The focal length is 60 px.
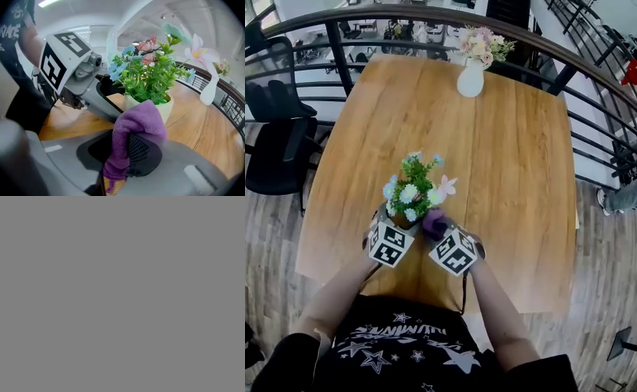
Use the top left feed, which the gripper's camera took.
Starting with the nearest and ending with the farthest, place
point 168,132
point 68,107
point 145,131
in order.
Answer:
point 145,131 < point 168,132 < point 68,107

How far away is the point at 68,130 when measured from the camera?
11.9cm

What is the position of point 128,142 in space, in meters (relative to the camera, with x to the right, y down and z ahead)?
(0.010, 0.074, 0.089)

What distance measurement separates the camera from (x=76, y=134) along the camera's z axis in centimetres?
11.5

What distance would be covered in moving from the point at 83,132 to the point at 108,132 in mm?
88

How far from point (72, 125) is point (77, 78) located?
0.454ft

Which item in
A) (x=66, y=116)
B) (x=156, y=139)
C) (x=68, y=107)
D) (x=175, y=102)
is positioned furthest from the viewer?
(x=175, y=102)

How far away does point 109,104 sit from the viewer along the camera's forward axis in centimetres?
9.9

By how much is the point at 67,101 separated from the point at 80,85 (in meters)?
0.038

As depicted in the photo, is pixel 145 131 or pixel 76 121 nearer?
pixel 145 131

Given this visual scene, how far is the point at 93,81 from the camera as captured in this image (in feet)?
0.317

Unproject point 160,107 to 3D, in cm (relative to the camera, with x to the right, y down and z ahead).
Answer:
(6.6, 1.6, 9.6)

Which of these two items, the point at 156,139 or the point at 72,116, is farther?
the point at 72,116

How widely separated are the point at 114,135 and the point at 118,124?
1.9 cm

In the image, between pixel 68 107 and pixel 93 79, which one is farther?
pixel 68 107

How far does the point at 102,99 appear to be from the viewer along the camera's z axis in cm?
9.4

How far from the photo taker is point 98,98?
9.1 centimetres

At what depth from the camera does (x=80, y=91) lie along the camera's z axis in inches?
2.99

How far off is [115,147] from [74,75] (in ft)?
0.426

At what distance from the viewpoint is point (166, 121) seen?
0.512ft

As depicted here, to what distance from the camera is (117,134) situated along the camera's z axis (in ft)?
0.286

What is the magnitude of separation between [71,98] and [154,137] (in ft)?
0.435

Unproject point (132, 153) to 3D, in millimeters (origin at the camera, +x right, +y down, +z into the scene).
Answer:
(16, 83, 74)
